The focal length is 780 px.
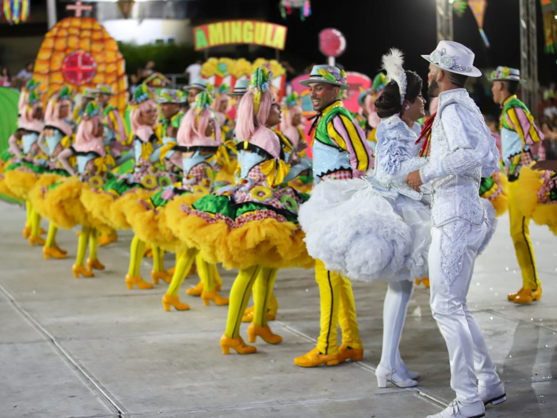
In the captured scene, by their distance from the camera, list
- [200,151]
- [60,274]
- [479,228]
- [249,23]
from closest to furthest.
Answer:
[479,228] < [200,151] < [60,274] < [249,23]

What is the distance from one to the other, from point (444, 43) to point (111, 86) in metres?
17.3

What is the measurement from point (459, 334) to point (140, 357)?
2516 millimetres

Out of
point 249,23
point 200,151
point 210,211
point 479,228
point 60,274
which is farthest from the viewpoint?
point 249,23

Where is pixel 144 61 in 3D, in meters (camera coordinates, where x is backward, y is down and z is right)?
(-26.30, -5.02, -4.54)

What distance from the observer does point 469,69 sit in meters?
4.10

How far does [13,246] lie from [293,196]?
702cm

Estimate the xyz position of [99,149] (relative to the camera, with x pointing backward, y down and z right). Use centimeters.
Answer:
(-884, -67, -205)

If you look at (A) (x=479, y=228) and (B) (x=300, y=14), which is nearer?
(A) (x=479, y=228)

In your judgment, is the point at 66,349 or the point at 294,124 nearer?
the point at 66,349

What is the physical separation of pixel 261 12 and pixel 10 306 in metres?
21.2

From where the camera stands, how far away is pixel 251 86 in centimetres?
580

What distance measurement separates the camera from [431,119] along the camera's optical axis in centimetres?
446

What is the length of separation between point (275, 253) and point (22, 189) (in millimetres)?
6131

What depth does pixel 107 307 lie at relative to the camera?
7.38 m

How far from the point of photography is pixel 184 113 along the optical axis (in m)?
8.28

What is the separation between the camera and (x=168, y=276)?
8746 millimetres

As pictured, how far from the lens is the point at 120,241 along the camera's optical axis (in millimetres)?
11884

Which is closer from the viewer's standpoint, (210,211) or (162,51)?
(210,211)

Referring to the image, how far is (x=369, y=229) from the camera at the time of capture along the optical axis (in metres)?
4.33

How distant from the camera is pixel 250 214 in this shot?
5439 millimetres

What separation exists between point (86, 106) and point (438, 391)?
5.77 metres

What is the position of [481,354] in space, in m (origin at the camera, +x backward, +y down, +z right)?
(-4.40, 0.82, 1.15)
